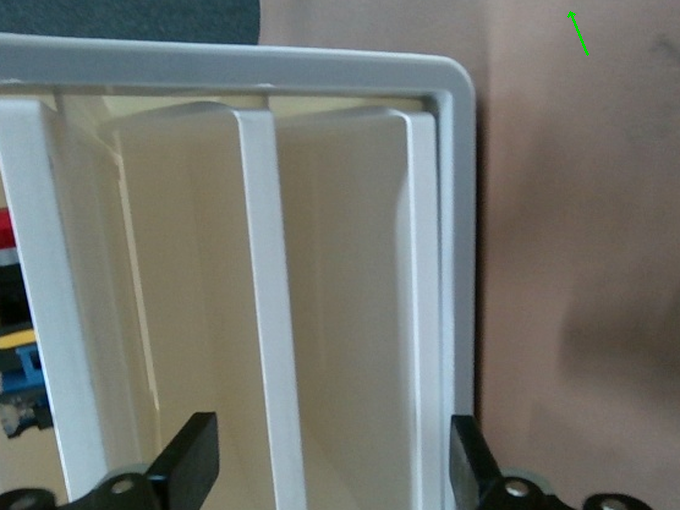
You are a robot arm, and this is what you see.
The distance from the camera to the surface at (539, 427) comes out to 0.175 meters.
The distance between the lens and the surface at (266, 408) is 0.174 meters.
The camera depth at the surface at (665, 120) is 0.122 meters.
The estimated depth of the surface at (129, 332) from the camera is 0.247 meters.
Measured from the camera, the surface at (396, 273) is 0.214 meters away.
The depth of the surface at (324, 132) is 0.283 meters.
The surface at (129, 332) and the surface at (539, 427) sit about 0.199 meters from each other.
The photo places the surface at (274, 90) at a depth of 0.159 meters.
